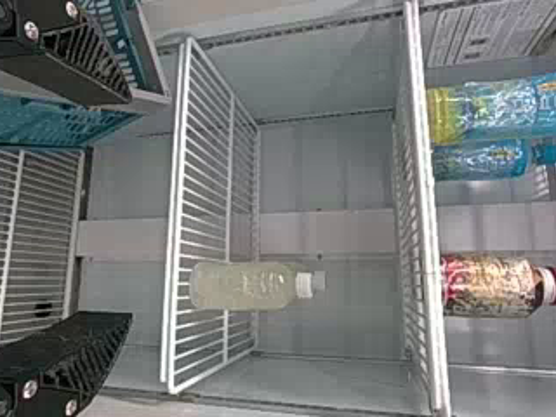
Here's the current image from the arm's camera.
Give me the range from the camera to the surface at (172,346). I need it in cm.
Roughly 43.4 centimeters.

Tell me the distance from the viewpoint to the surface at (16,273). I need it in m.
0.738 meters.

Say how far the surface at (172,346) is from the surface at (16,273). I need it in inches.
Close to 19.9 inches.

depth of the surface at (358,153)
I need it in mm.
774 millimeters or so.

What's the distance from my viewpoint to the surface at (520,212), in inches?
Somewhere near 26.0 inches.

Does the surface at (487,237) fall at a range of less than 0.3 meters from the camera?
No

